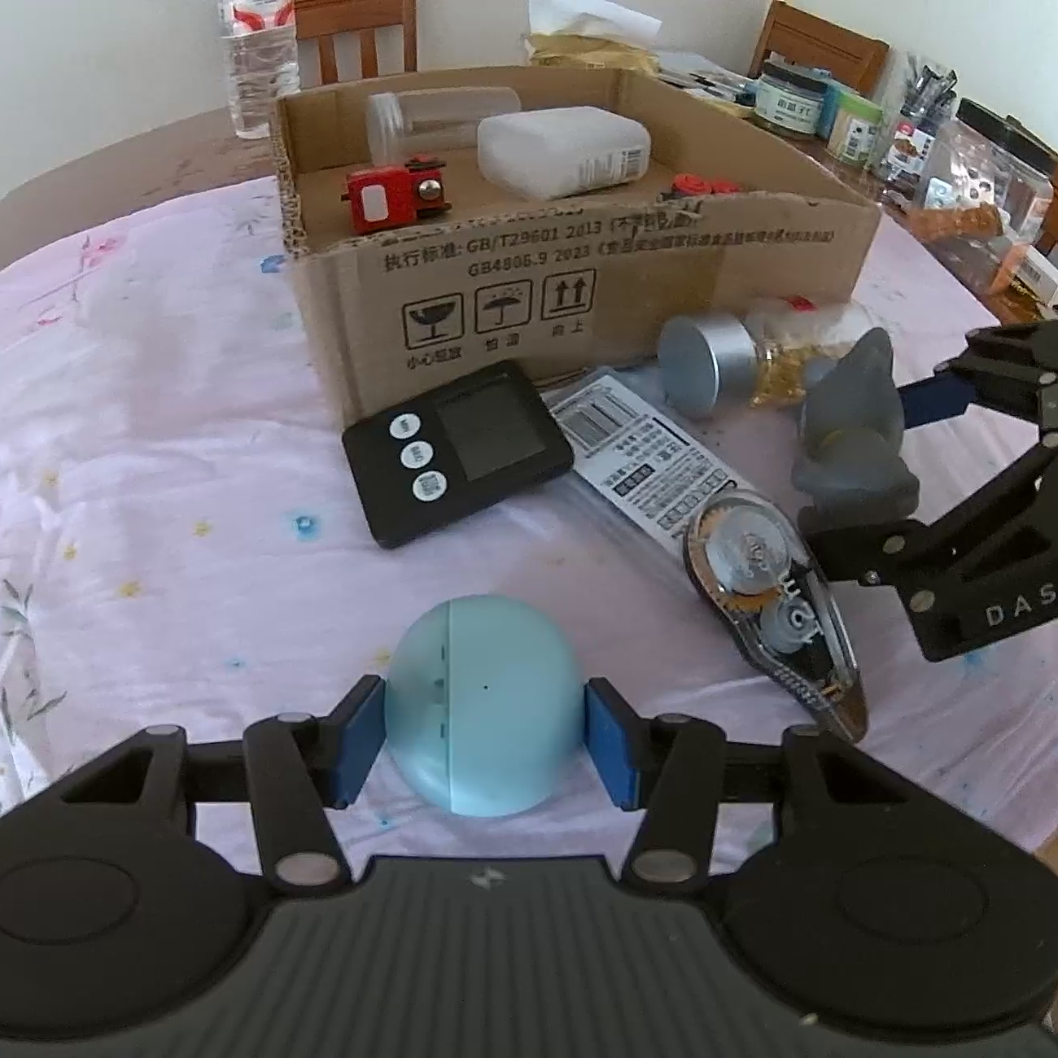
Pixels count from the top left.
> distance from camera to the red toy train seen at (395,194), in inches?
9.7 in
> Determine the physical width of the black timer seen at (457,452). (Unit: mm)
68 mm
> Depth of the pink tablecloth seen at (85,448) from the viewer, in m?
0.208 m
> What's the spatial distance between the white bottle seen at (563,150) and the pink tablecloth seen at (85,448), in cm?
27.0 cm
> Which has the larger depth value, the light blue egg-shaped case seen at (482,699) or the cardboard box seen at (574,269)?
the cardboard box
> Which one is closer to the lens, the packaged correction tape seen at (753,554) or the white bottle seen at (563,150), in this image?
the packaged correction tape
